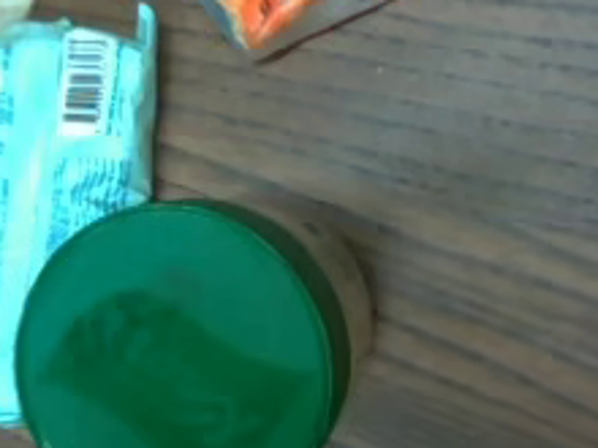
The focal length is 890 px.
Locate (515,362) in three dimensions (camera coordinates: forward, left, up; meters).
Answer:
(0.244, -0.056, -0.037)

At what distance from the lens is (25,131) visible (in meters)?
0.243

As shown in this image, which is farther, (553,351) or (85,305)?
(553,351)

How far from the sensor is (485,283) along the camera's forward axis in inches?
9.63

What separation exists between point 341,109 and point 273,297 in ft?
0.309

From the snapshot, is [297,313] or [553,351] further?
[553,351]

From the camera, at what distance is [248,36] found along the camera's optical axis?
229 millimetres

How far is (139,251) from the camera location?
172mm

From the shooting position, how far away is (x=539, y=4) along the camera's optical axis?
24.1 centimetres

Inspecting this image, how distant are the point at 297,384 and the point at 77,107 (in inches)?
4.51

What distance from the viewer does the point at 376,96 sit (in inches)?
9.77

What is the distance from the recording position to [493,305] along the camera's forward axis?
0.802 ft

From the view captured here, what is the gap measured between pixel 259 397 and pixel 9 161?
11.6cm

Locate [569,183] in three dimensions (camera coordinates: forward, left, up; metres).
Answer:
(0.241, -0.070, 0.011)

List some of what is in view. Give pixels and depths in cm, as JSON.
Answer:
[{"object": "green-lidded jar", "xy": [180, 362], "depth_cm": 17.2}]

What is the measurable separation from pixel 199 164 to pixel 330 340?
0.101 metres

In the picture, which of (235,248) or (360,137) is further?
(360,137)

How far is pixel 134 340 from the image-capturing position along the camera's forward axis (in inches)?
6.83
